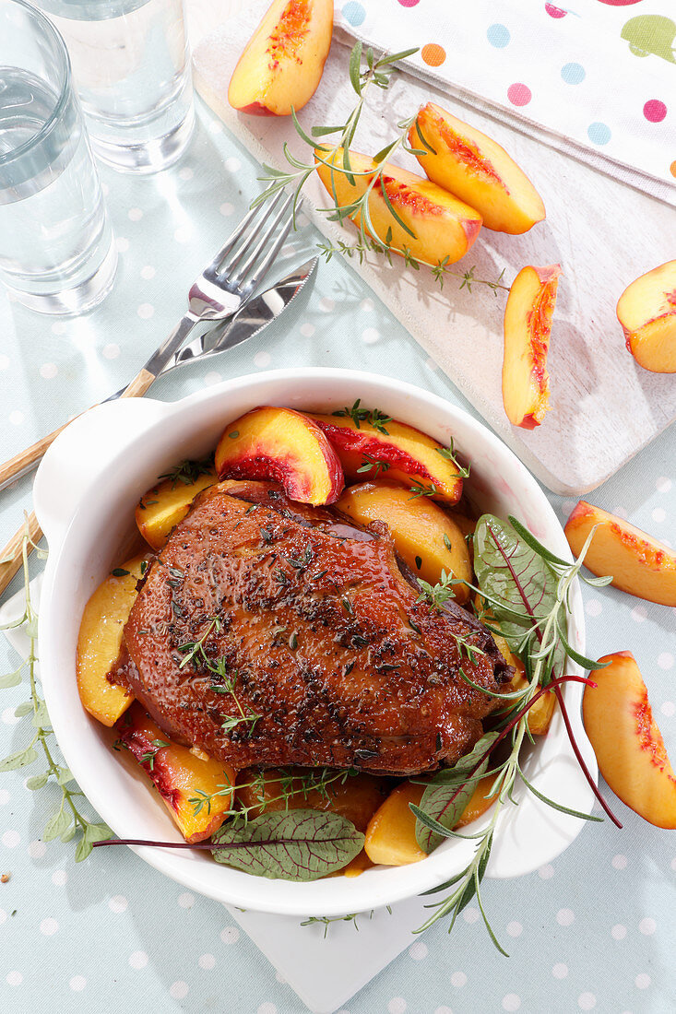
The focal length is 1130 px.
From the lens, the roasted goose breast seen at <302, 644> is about 40 cm away.
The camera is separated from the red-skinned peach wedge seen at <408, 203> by 52 cm.
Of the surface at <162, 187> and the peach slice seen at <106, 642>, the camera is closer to the peach slice seen at <106, 642>.
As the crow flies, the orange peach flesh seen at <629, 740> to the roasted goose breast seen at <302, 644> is 18 cm.
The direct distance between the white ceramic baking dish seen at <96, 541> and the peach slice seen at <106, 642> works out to 4 cm.
